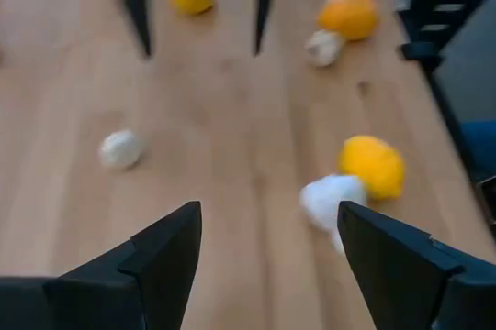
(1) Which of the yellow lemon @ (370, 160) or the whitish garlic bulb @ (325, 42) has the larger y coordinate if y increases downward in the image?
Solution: The yellow lemon
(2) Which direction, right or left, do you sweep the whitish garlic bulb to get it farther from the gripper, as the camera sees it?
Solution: Right
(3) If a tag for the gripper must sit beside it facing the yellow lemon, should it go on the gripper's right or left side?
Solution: Right
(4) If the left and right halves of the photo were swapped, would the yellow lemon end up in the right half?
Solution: No
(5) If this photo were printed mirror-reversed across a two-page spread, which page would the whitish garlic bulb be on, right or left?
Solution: Left
